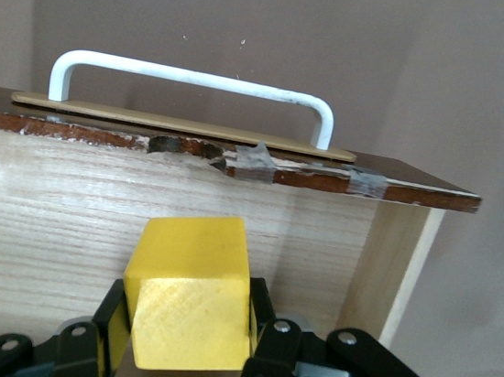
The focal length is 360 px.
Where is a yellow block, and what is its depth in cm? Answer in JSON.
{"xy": [187, 272], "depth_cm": 14.0}
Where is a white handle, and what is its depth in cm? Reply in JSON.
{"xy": [65, 64], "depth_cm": 19.1}
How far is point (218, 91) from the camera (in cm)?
34.7
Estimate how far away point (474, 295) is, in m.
0.45
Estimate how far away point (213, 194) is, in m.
0.25
